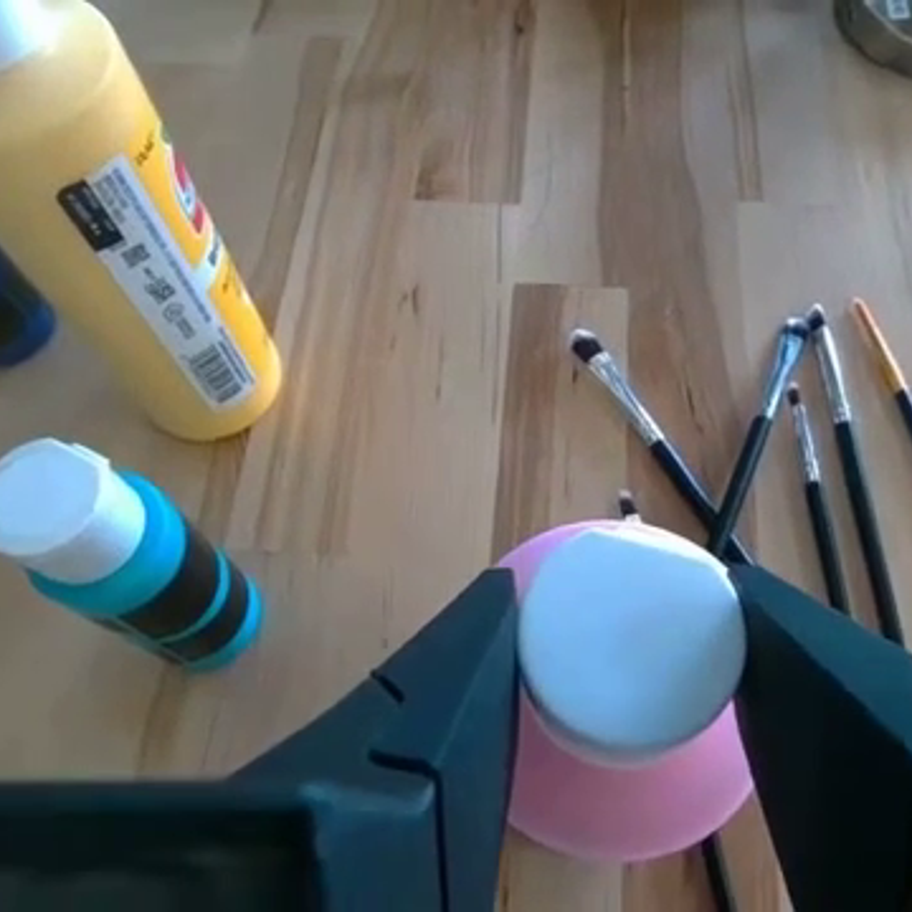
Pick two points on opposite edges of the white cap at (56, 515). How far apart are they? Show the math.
Actual size: about 2.6 cm
Opposite edges: (31, 568), (88, 452)
Size in the image = sqrt((88 - 31)^2 + (568 - 452)^2) = 129 px
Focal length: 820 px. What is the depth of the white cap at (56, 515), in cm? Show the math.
Distance = focal length * actual size / size in the image = 820 * 2.6 / 129 = 16.5 cm
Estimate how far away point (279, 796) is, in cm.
3.5
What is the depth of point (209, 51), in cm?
37.3
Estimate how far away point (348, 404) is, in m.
0.293
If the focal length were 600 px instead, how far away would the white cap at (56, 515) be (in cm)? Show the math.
Distance = focal length * actual size / size in the image = 600 * 2.6 / 129 = 12.1 cm
